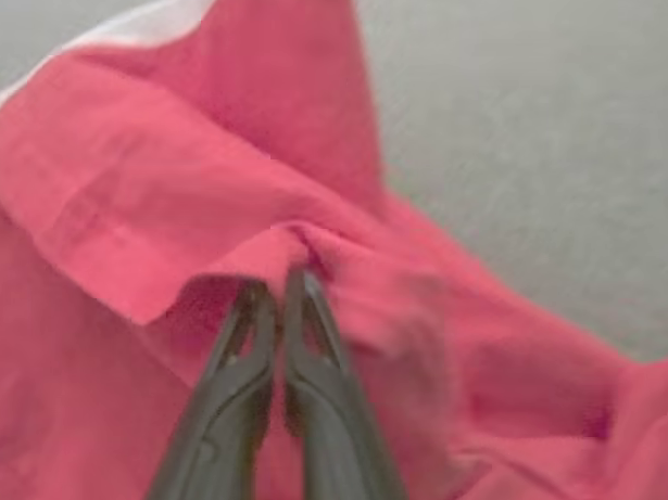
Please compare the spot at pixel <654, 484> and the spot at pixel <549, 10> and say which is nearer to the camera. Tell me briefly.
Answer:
The spot at pixel <654, 484> is the nearer one.
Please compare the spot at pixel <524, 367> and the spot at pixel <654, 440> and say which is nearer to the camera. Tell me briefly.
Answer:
The spot at pixel <654, 440> is the nearer one.
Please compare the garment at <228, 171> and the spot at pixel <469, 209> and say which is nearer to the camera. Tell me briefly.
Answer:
The garment at <228, 171> is the nearer one.
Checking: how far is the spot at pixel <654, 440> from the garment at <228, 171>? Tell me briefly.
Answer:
My estimate is 4.3 inches.
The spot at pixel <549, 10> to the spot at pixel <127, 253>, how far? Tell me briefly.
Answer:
Best guess: 10.5 inches.
